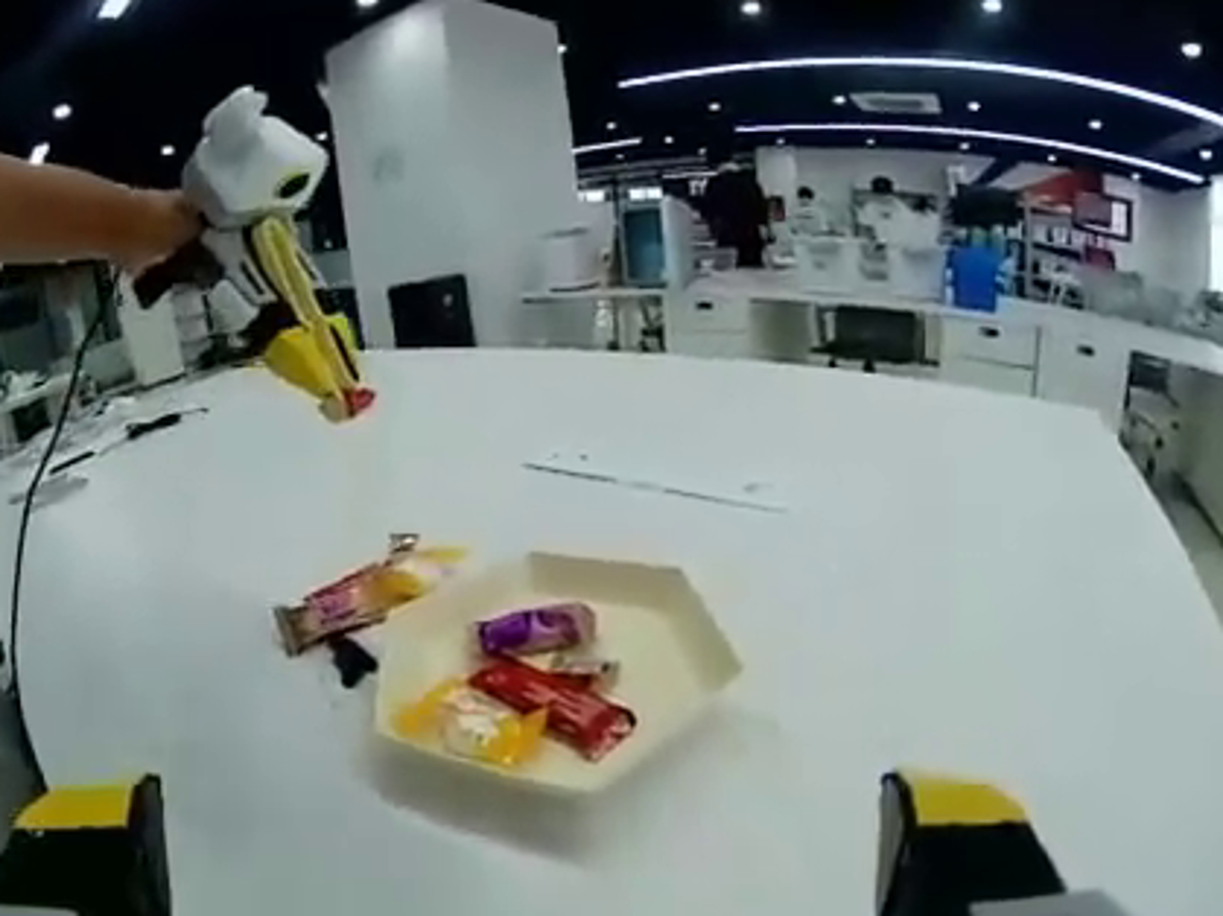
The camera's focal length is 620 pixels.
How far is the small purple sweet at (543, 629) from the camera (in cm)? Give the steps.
Actual size ≈ 7.5 cm
Edges: (476, 639), (595, 622)
Size in the image = √((595 - 476)² + (639 - 622)²) = 120 px
Distance = focal length × actual size / size in the image = 620 × 7.5 / 120 = 38.8 cm
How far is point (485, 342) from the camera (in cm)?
310.5
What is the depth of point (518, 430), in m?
0.845
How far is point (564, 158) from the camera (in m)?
3.299
